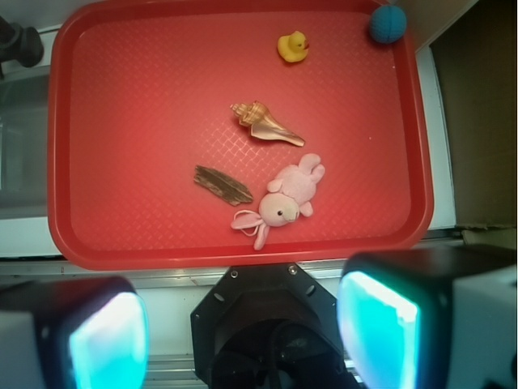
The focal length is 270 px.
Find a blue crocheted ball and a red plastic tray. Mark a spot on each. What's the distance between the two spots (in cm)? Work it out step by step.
Blue crocheted ball: at (388, 23), depth ≈ 26.9 cm
Red plastic tray: at (145, 121), depth ≈ 29.0 cm
Offset across the image ≈ 28.3 cm
Depth offset = 29.0 - 26.9 = 2.1 cm
Total distance = √(offset across the image² + depth offset²) = √(28.3² + 2.1²) = 28.4 cm
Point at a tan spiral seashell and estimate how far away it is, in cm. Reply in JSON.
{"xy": [265, 126], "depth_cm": 27.0}
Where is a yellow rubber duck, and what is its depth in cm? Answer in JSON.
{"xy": [293, 46], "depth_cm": 27.6}
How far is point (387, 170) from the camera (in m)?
0.29
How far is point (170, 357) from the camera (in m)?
0.28
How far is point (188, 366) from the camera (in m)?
0.28
